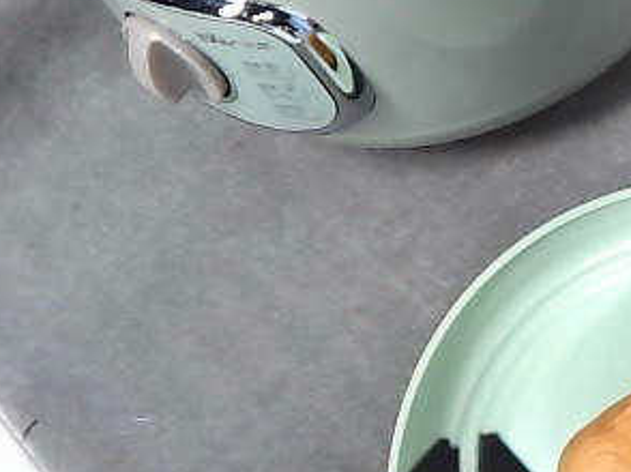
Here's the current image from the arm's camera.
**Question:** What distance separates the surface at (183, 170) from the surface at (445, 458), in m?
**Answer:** 0.324m

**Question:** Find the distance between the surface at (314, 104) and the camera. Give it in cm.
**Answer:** 32.2cm

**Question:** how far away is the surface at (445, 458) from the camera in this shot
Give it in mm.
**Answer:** 119mm

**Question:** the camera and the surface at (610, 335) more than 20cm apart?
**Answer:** Yes

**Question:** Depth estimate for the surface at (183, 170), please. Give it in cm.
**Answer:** 43.0cm

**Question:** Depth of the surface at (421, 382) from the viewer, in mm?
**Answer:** 318mm

